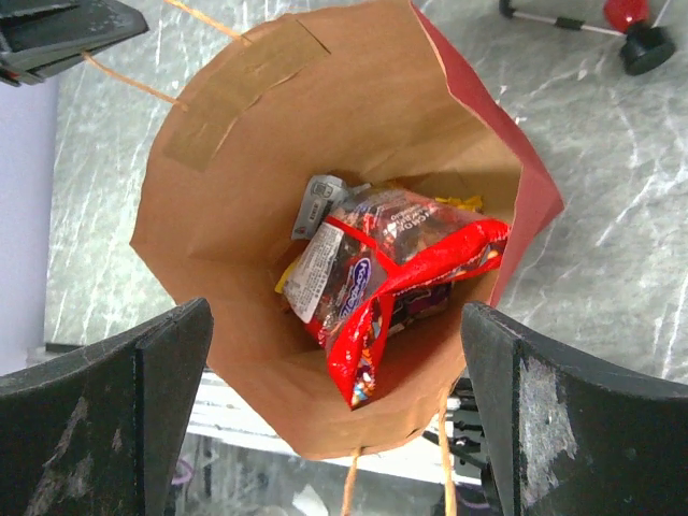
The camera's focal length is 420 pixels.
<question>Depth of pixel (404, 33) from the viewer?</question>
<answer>11.6 in.</answer>
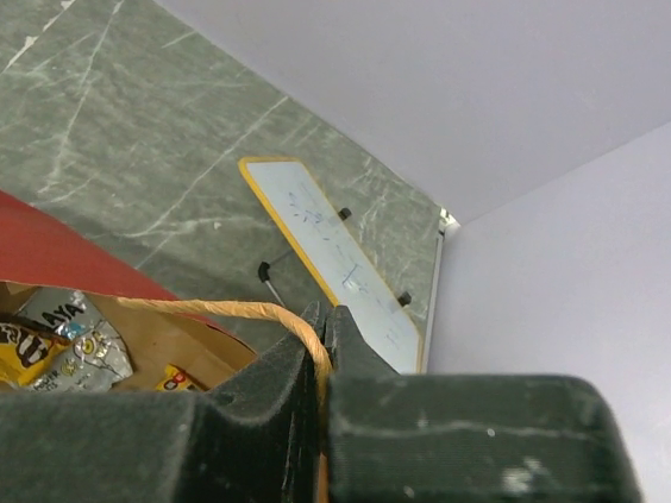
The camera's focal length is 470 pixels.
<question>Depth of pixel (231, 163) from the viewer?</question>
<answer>23.6 in.</answer>
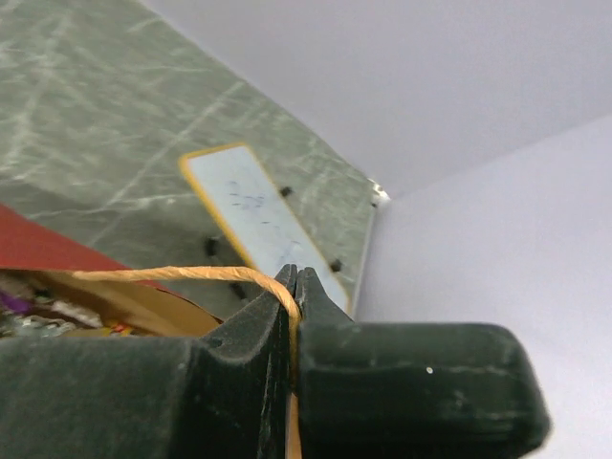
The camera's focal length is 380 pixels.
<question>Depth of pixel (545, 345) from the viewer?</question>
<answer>16.6 in.</answer>
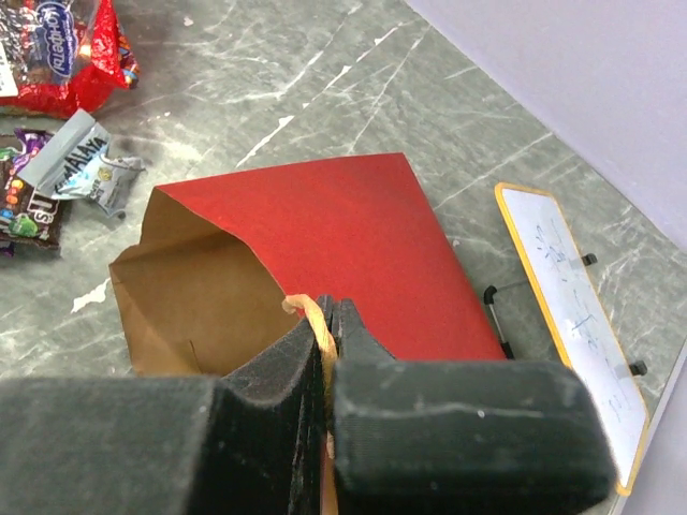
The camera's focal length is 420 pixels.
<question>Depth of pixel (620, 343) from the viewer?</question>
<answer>22.0 in.</answer>
